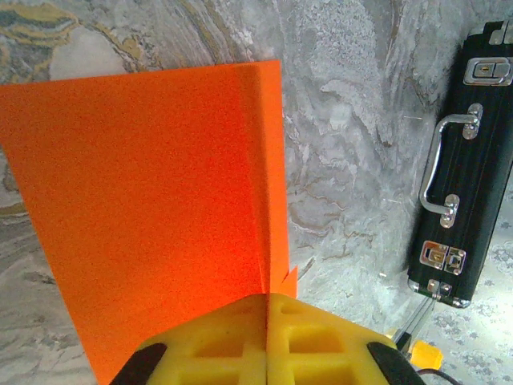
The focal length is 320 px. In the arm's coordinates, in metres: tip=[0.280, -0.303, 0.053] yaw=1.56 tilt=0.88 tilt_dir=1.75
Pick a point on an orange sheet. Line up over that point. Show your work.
Orange sheet: pixel (150, 172)
Spot straight below the gripper: (188, 269)
Offset right in the picture ≈ -0.011 m
Offset up in the picture ≈ 0.039 m
Picture right, in the arm's axes = (cos(yaw), sin(yaw)) = (cos(1.56), sin(1.56)) = (0.011, 1.000)
Picture up, in the arm's axes = (-sin(yaw), cos(yaw)) = (-1.000, 0.011)
Move = offset right × picture right + offset up × picture up = -0.011 × (0.011, 1.000) + 0.039 × (-1.000, 0.011) = (-0.039, -0.011) m
New position = tip + move = (0.280, -0.303) + (-0.039, -0.011) = (0.241, -0.314) m
Length of the move = √((-0.039)² + (-0.011)²) = 0.041 m
Lined up before moving (within 0.02 m)? 0.041 ≥ 0.02, so no
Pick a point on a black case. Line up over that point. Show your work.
Black case: pixel (469, 172)
Spot straight below the gripper: (188, 269)
Offset right in the picture ≈ 0.317 m
Offset up in the picture ≈ -0.016 m, after correcting for the viewing angle (in raw pixels, the point is above the landing spot)
Picture right, in the arm's axes = (cos(yaw), sin(yaw)) = (cos(1.56), sin(1.56)) = (0.011, 1.000)
Picture up, in the arm's axes = (-sin(yaw), cos(yaw)) = (-1.000, 0.011)
Move = offset right × picture right + offset up × picture up = 0.317 × (0.011, 1.000) + (-0.016) × (-1.000, 0.011) = (0.019, 0.317) m
New position = tip + move = (0.280, -0.303) + (0.019, 0.317) = (0.299, 0.014) m
Length of the move = √(0.019² + 0.317²) = 0.318 m
Lined up before moving (within 0.02 m)? 0.318 ≥ 0.02, so no
